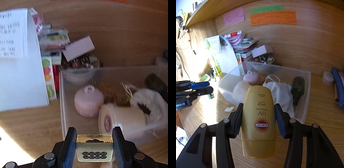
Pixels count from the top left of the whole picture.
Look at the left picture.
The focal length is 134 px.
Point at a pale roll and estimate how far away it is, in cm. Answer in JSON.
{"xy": [122, 116], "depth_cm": 19.9}
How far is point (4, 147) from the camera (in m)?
0.20
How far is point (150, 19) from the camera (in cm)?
34.7
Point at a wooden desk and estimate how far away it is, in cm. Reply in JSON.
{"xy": [25, 128], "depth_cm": 24.1}
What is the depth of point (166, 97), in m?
0.28
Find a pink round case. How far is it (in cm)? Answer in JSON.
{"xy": [88, 100], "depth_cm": 25.5}
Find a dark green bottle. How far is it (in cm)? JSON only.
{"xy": [159, 87], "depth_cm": 28.8}
